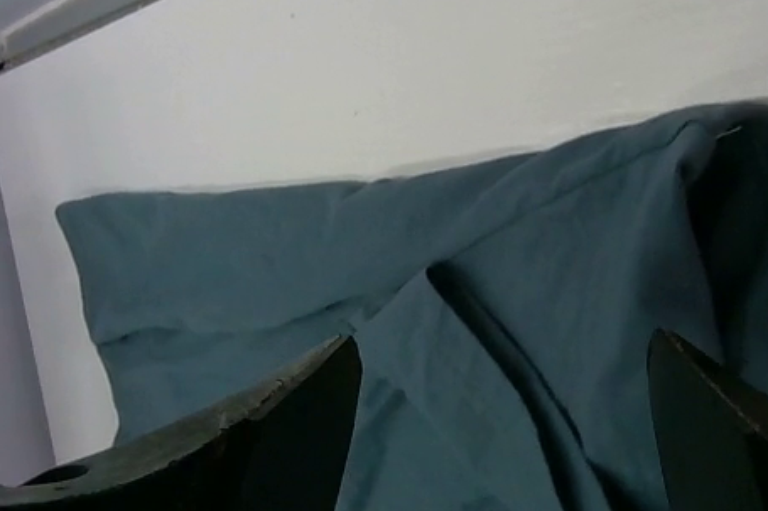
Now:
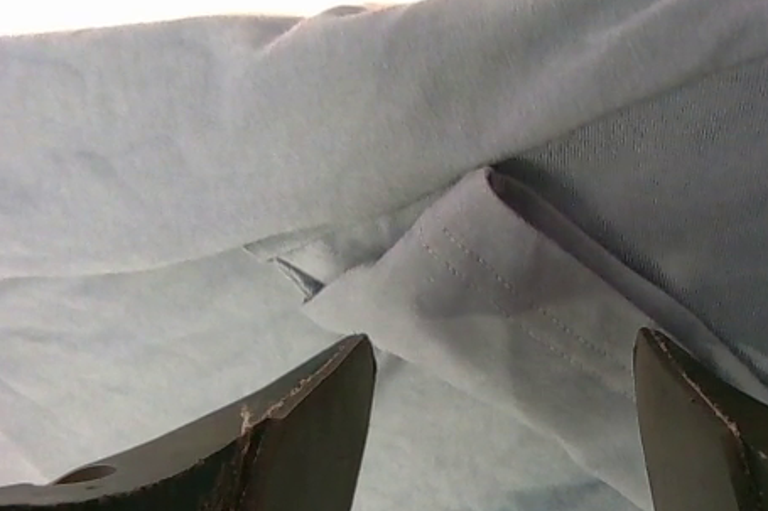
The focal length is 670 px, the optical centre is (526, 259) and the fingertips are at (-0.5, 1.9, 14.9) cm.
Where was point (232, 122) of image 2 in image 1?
[328, 237]
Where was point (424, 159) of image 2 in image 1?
[405, 259]
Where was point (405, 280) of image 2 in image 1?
[386, 328]
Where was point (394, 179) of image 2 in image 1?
[392, 270]
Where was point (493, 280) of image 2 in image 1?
[421, 329]
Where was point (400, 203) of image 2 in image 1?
[397, 285]
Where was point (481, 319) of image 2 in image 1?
[415, 354]
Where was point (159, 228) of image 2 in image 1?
[288, 298]
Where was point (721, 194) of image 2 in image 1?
[534, 286]
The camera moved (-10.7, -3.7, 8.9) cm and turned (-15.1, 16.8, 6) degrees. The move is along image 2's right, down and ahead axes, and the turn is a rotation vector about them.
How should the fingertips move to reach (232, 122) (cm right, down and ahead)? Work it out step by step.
In image 1: (328, 237)
Lens distortion: small
Corrected for the turn = (328, 237) rotated by (15.1, -16.8, -6) degrees = (58, 73)
Parallax in x = 58 − 232 = -174 px
Pixels from centre = 58 − 526 = -468 px
Depth = (focal length × move right − pixels from centre × move ahead) / parallax = (670 × (-10.7) − (-468) × 8.9) / (-174) = (-7169 − (-4165.2)) / (-174) = -3003.8 / (-174) = 17.3 cm
Right of the camera = (x − centre x) × depth / focal length = (232 − 526) × 17.3 / 670 = -7.6 cm
Down from the camera = (y − centre y) × depth / focal length = (122 − 259) × 17.3 / 670 = -3.5 cm
Offset = (right, down, depth) − fingertips = (-7.6, -3.5, 17.3) − (-0.5, 1.9, 14.9) = (-7.1, -5.4, 2.4) cm
If I closed now, would that point be between the fingertips? no
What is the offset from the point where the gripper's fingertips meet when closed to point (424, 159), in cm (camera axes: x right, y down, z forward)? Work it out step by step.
In image 1: (405, 259)
Lens distortion: small
Corrected for the turn = (405, 259) rotated by (15.1, -16.8, -6) degrees = (165, 94)
Parallax in x = 165 − 424 = -259 px
Pixels from centre = 165 − 526 = -361 px
Depth = (focal length × move right − pixels from centre × move ahead) / parallax = (670 × (-10.7) − (-361) × 8.9) / (-259) = (-7169 − (-3212.9)) / (-259) = -3956.1 / (-259) = 15.3 cm
Right of the camera = (x − centre x) × depth / focal length = (424 − 526) × 15.3 / 670 = -2.3 cm
Down from the camera = (y − centre y) × depth / focal length = (159 − 259) × 15.3 / 670 = -2.3 cm
Offset = (right, down, depth) − fingertips = (-2.3, -2.3, 15.3) − (-0.5, 1.9, 14.9) = (-1.8, -4.2, 0.4) cm
If I closed now, would that point be between the fingertips? no
